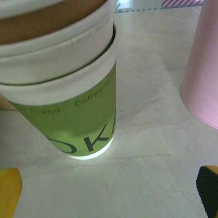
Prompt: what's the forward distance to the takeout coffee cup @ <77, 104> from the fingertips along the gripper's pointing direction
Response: 25mm

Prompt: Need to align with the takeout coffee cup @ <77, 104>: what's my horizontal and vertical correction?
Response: 18mm left; 30mm up

